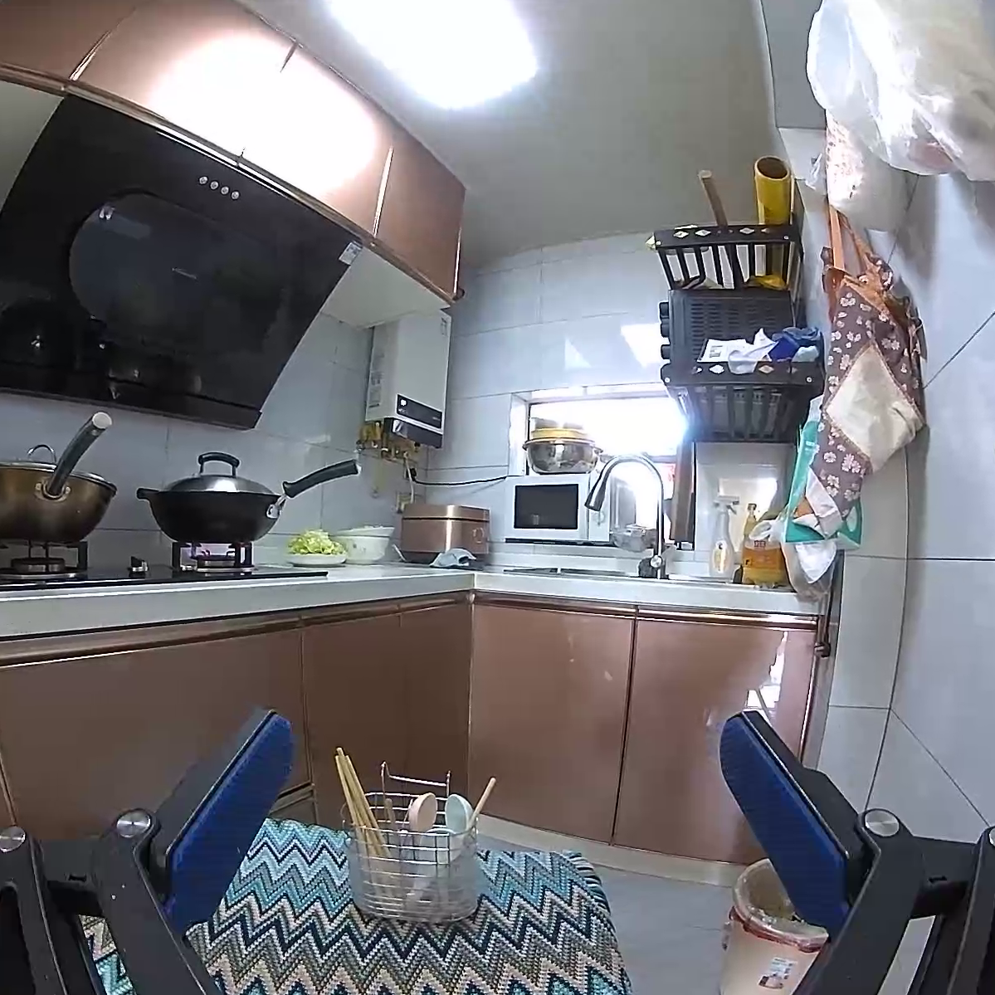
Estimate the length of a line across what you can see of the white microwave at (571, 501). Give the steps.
Actual span ≈ 24.5 cm
Edges: (570, 474), (573, 542)
Span in pixels = √((573 - 570)² + (542 - 474)²) = 68 px
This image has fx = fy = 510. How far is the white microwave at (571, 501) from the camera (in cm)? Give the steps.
Depth = focal length · actual span / span in pixels = 510 · 24.5 / 68 = 183.8 cm
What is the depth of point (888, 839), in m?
0.060
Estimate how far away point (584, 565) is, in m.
1.795
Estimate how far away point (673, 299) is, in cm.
119.9
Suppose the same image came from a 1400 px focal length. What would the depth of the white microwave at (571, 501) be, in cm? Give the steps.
Depth = focal length · actual span / span in pixels = 1400 · 24.5 / 68 = 504.4 cm
